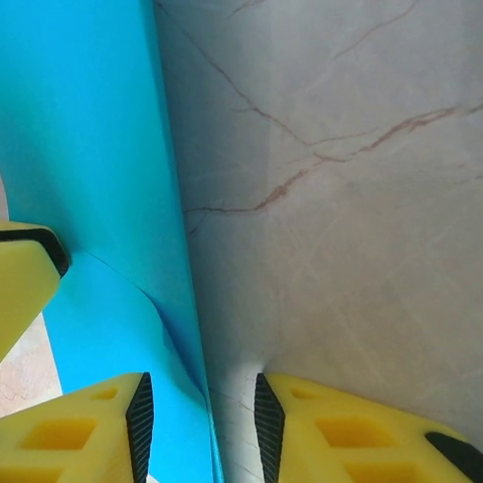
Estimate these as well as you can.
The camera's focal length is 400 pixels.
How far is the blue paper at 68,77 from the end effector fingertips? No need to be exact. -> Around 3 inches.
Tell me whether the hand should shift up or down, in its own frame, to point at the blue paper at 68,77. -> Up.
